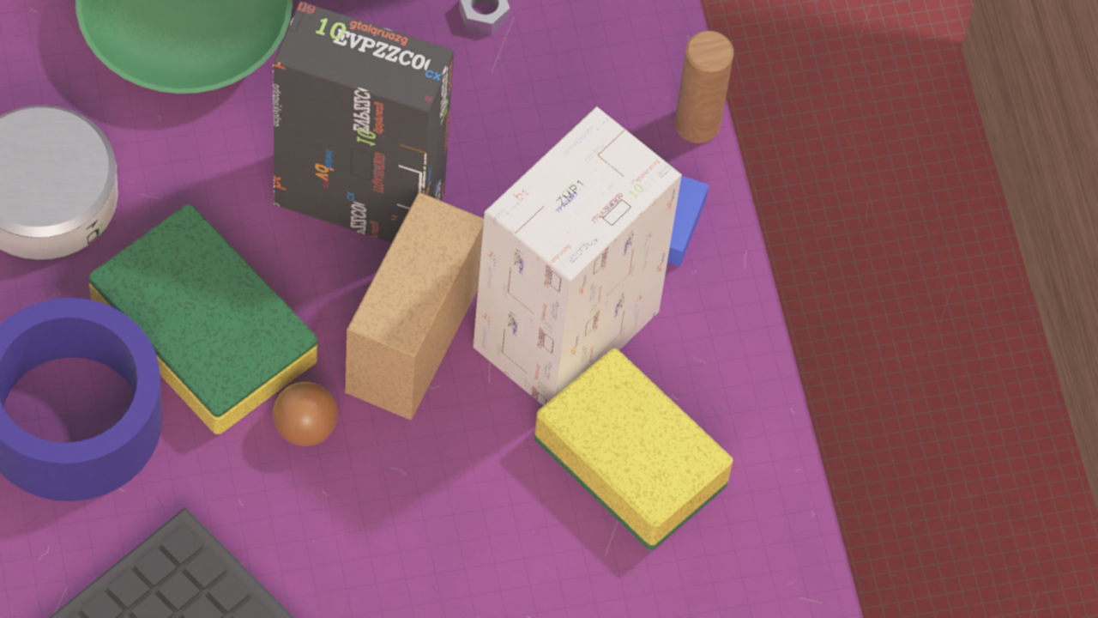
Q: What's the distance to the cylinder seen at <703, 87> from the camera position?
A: Depth: 2.40 m.
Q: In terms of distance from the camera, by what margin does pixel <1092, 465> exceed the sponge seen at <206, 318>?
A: 0.70 m more distance.
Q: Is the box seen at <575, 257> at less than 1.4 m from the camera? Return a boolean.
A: false
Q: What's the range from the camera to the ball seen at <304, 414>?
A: Somewhere near 2.32 m.
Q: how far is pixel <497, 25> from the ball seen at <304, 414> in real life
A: 0.29 m or so.
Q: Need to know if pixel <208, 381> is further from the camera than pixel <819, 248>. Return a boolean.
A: false
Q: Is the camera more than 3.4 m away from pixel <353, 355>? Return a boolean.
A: false
